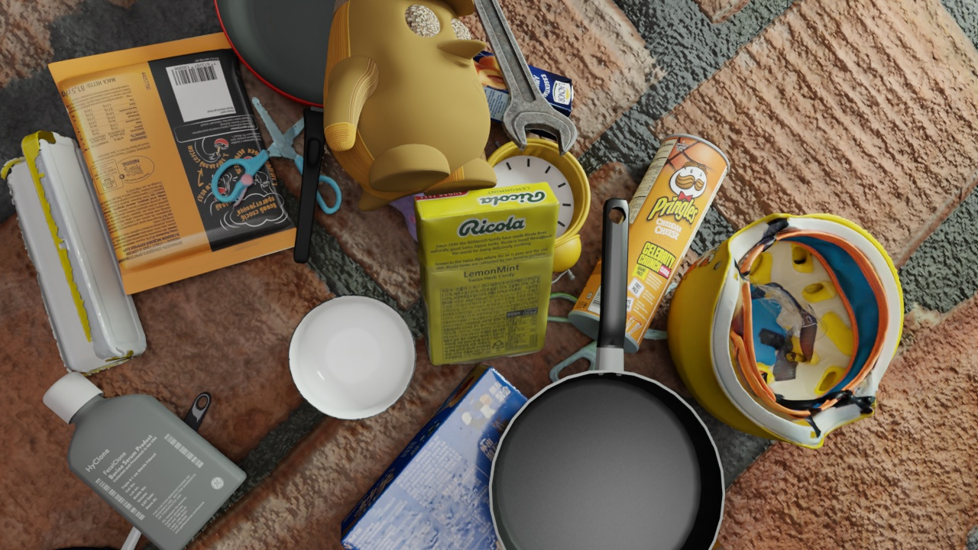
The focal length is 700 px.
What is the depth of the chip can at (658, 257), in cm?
70.4
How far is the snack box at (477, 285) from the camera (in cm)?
64.7
